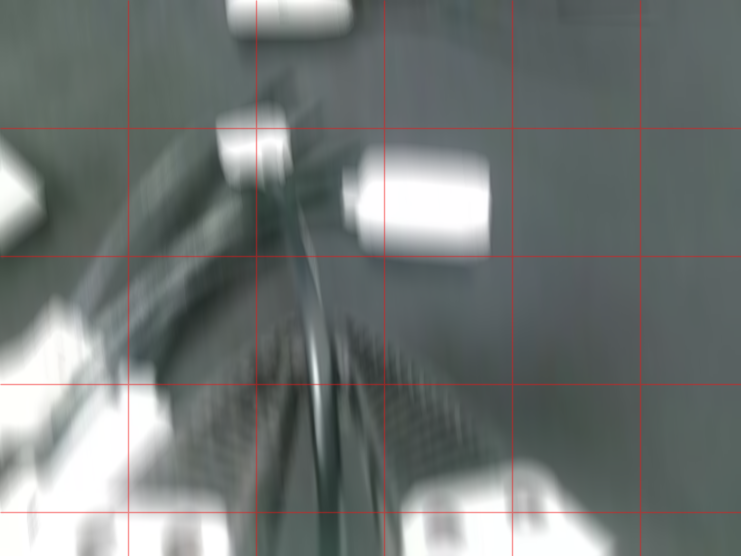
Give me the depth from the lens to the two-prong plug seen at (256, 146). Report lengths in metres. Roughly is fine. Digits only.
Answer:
0.19
